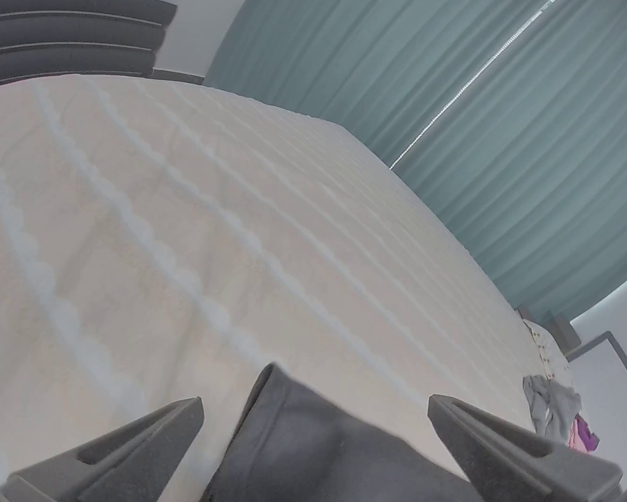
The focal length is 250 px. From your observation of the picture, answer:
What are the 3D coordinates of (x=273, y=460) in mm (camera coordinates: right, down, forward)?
(-22, 111, 102)

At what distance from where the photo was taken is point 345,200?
451mm

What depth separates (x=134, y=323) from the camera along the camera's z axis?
0.396 feet

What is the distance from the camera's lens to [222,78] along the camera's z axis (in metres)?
1.689

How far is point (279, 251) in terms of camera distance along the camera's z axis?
0.241 metres

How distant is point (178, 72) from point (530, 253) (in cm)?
272.0

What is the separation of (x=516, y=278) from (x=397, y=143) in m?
1.169

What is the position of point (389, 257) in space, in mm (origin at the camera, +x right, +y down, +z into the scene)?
(126, 9, 400)

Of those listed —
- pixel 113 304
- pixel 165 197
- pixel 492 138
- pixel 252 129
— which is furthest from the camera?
pixel 492 138

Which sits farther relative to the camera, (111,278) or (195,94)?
(195,94)

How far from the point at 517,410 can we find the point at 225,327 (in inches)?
23.50

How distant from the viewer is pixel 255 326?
0.562 feet

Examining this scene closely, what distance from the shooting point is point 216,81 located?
1.718 m

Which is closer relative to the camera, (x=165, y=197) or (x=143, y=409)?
(x=143, y=409)

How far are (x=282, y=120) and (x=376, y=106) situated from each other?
103.3 cm

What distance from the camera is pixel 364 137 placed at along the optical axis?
147.1cm

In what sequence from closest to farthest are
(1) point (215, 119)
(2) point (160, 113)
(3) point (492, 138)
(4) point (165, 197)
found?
(4) point (165, 197) → (2) point (160, 113) → (1) point (215, 119) → (3) point (492, 138)

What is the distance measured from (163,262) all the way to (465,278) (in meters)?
0.799

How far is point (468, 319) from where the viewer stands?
47.1cm

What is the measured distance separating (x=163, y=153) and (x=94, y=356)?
0.218 m

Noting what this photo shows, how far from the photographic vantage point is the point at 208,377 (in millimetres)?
127

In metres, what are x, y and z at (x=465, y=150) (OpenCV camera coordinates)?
(0.866, -0.602, 1.251)

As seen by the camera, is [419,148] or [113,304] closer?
[113,304]
